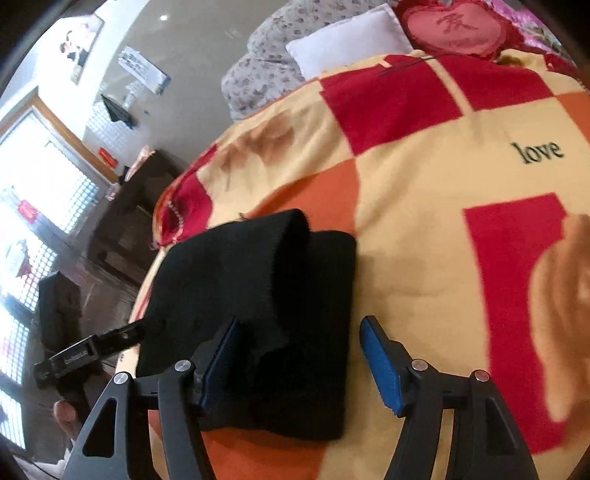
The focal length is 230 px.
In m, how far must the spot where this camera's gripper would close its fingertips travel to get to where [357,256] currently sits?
0.064

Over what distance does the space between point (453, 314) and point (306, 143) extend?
0.734 feet

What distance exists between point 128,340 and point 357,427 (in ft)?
0.617

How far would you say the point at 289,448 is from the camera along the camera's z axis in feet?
0.343

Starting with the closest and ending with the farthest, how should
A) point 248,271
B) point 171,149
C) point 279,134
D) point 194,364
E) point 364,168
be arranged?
point 194,364, point 248,271, point 364,168, point 279,134, point 171,149

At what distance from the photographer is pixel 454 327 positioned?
0.094m

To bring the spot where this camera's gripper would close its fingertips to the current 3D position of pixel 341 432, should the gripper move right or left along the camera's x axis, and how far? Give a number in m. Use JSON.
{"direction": "right", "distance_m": 0.023}

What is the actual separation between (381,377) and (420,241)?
92mm

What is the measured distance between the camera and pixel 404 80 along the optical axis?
15.5cm

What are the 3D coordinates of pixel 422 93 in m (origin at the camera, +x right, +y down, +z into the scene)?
(0.122, -0.163, 0.150)

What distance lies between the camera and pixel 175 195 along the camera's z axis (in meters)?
0.421

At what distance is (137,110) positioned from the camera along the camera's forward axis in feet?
3.688

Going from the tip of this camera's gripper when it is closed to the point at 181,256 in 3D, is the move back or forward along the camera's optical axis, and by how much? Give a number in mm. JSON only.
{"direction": "forward", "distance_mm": 56}

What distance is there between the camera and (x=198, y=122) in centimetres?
120.9

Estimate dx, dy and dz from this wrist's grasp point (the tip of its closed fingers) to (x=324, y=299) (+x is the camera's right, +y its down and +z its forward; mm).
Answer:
(15, -15, 1)

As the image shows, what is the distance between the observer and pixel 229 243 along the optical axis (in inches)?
6.11

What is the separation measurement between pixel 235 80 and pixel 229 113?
435 mm

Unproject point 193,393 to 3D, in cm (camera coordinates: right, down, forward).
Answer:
(-3.7, 4.6, 6.5)

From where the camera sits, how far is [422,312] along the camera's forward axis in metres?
0.110

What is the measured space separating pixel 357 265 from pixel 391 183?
0.257ft

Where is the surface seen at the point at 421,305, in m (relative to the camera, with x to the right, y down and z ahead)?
(0.070, 0.024, 0.112)

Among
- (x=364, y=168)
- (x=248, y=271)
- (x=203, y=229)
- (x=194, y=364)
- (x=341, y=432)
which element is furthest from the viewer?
(x=203, y=229)

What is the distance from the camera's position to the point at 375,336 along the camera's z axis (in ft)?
0.312

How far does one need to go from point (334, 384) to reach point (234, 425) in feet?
0.212

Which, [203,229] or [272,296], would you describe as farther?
[203,229]

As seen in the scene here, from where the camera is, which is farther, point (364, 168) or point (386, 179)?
point (364, 168)
